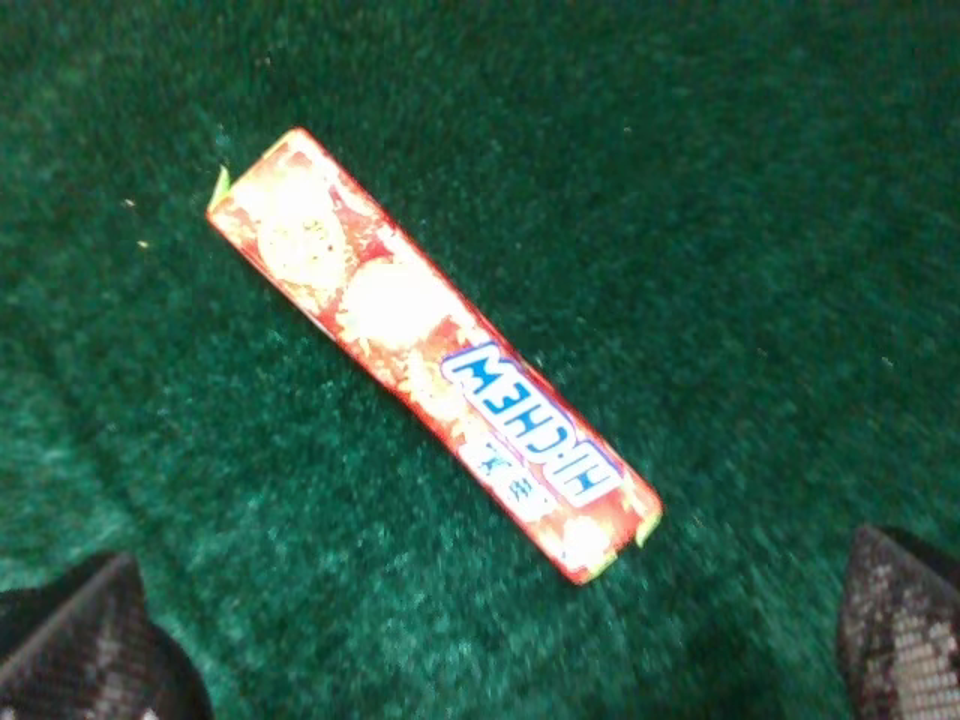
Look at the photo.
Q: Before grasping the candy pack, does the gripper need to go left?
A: yes
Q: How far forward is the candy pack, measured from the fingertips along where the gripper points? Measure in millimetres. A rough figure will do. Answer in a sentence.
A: In the gripper's forward direction, the gap from the tips to the candy pack measures 95 millimeters.
